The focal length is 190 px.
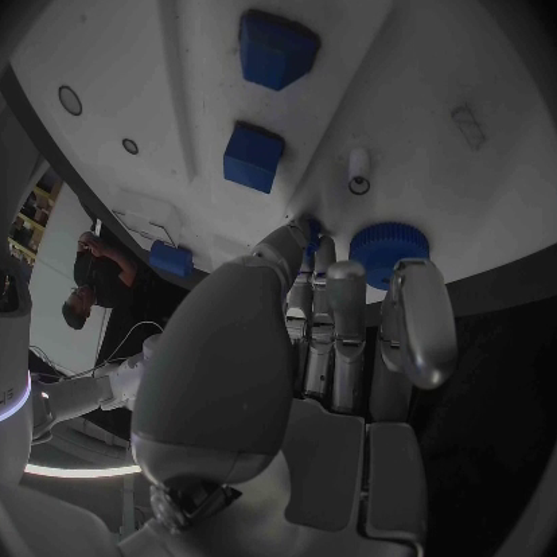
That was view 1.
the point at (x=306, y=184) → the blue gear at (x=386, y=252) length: 5.8 cm
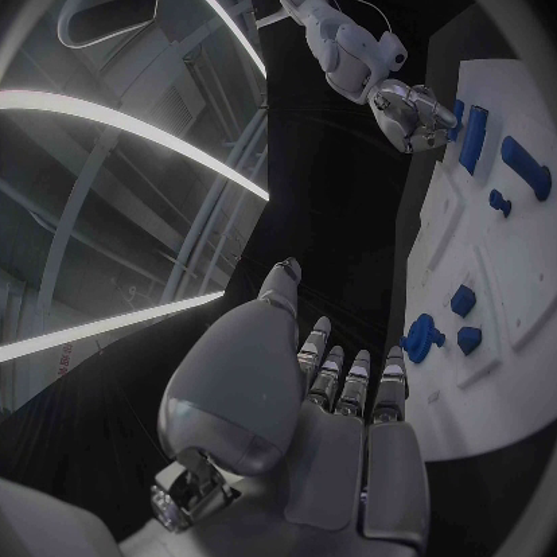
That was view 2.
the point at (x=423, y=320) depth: 19.9 cm
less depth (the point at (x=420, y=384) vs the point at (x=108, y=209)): the point at (x=420, y=384)
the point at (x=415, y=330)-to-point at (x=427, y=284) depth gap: 3.2 cm
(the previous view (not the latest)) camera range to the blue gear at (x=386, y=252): 10.0 cm
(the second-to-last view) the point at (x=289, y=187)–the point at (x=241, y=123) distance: 3.6 cm
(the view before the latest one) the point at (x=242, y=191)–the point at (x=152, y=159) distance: 5.9 cm
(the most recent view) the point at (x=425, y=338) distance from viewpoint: 18.5 cm
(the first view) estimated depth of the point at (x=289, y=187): 9.0 cm
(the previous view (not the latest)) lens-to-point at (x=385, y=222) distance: 9.8 cm
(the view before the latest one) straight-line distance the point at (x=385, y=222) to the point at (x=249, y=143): 8.5 cm
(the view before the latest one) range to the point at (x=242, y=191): 10.0 cm
